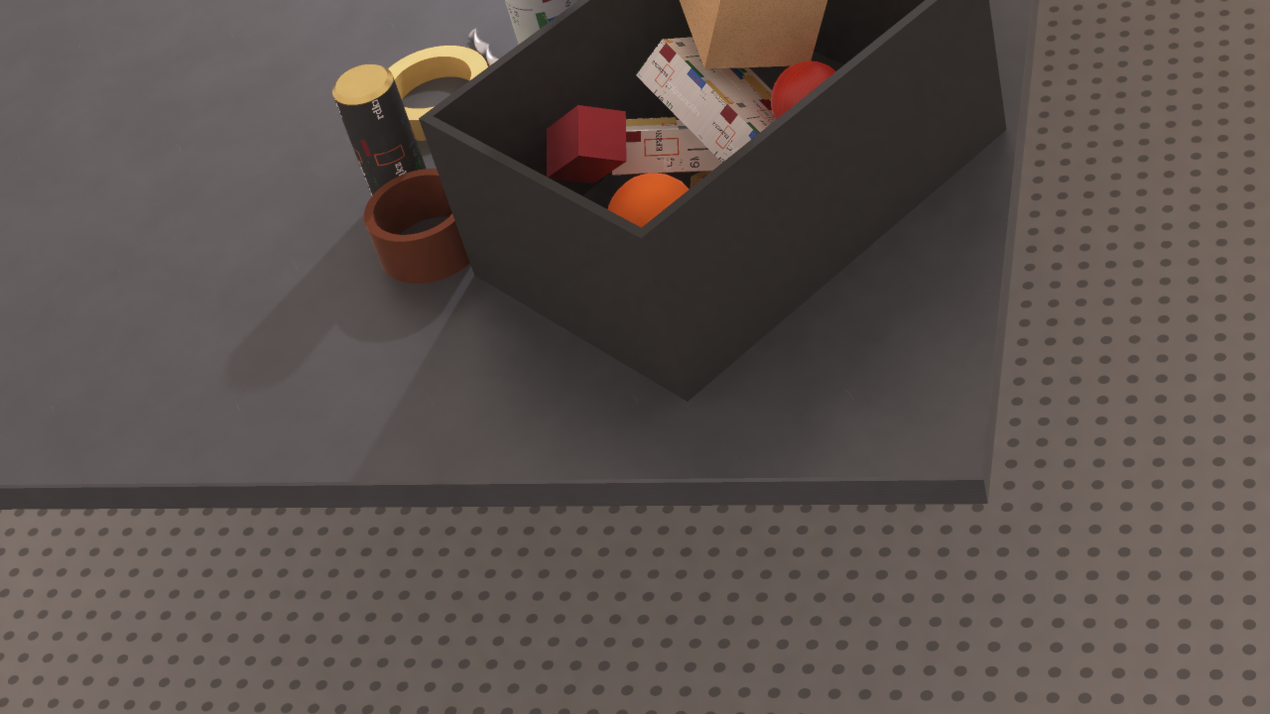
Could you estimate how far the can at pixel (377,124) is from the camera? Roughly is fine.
2.0 metres.
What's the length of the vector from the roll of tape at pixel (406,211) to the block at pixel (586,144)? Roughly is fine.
0.2 metres.
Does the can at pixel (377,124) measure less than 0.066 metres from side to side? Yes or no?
Yes.
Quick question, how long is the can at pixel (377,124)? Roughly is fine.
0.1 metres.
